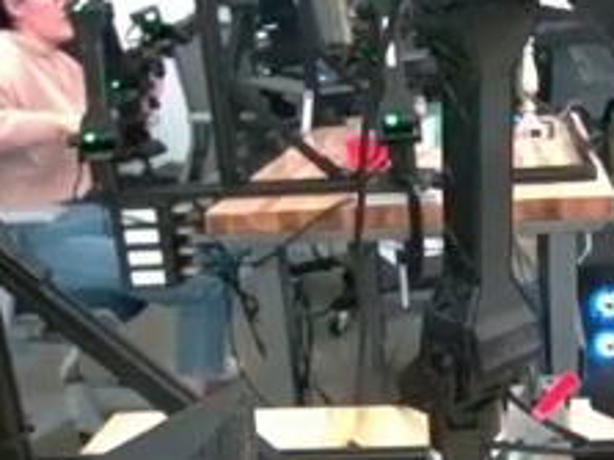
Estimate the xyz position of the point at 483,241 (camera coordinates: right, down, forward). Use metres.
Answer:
(0.121, 0.007, 0.607)

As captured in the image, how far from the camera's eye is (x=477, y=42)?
56.5cm

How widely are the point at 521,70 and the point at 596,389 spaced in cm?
22.2

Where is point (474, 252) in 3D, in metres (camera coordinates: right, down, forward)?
(0.116, 0.015, 0.612)

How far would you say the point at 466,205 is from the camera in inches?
23.94

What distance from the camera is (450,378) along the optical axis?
63.3 cm

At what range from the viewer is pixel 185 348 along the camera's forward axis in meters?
2.279

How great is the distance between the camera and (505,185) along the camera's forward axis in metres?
0.606

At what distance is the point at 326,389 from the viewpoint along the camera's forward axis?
251.0cm

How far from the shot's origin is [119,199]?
2.000 metres

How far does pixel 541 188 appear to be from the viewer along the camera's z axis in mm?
1657

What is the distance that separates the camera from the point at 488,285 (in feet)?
2.022

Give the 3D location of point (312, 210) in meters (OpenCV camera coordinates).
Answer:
(0.018, -0.035, 1.730)
